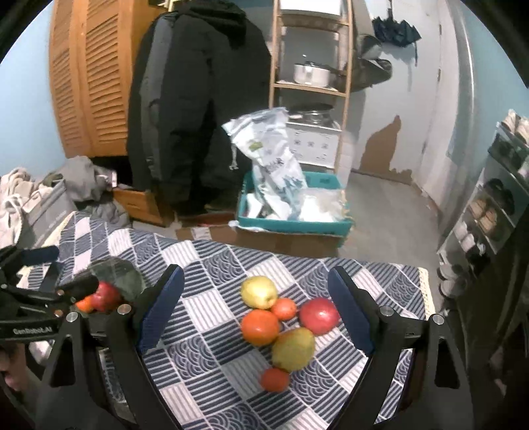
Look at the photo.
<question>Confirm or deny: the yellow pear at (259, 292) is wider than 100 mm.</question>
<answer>No</answer>
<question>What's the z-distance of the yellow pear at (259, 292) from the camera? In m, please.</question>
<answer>Roughly 0.328 m</answer>
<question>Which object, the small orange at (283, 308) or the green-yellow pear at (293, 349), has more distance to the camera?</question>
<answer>The small orange</answer>
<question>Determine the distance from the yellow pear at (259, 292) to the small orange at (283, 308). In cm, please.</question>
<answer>Roughly 5.5 cm</answer>
